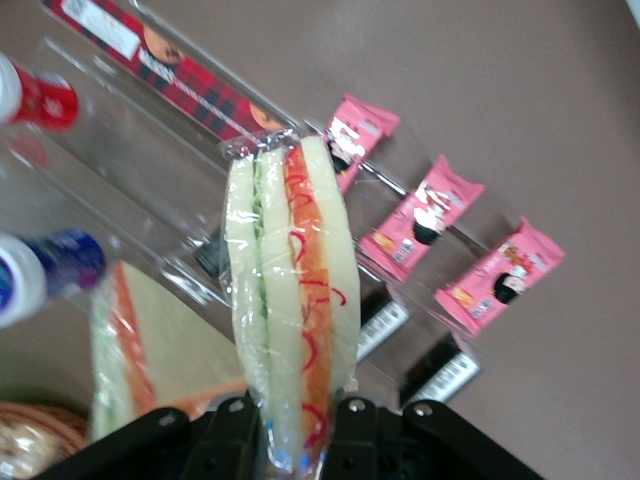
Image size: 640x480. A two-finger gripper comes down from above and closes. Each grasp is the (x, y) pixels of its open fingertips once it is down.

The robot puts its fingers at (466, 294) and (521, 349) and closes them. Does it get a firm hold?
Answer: No

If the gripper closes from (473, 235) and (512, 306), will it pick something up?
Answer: Yes

